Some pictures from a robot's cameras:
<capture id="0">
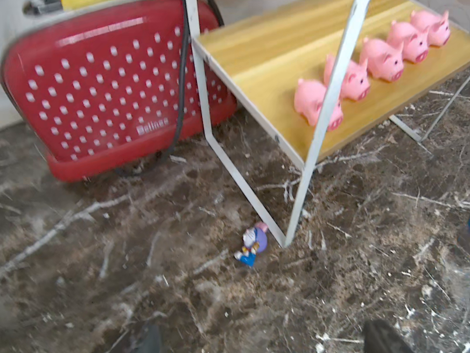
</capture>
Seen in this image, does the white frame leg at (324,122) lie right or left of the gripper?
right
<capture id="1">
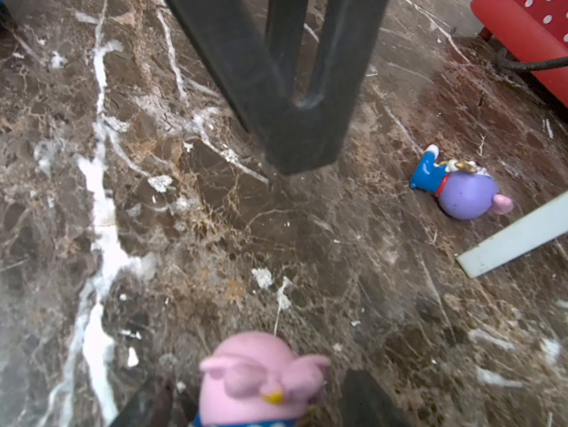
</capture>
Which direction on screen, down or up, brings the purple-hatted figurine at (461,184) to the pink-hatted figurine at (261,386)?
down
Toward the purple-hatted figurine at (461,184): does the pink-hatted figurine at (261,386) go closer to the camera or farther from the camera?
farther
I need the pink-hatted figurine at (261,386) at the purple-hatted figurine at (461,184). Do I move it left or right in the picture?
right
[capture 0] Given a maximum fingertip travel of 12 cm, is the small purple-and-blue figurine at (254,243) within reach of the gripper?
no
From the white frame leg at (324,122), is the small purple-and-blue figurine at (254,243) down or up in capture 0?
down
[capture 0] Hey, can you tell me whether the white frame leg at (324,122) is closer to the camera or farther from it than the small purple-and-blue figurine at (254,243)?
closer
